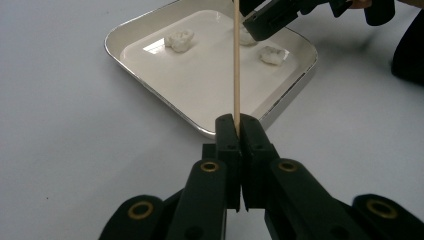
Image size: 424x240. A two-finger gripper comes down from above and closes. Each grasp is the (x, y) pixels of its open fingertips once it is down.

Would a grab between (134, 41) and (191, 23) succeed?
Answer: No

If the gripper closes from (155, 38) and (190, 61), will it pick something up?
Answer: Yes

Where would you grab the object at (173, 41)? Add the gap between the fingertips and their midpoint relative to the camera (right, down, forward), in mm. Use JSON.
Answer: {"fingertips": [[153, 44], [204, 45]], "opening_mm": 49, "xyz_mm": [-32, -72, 209]}

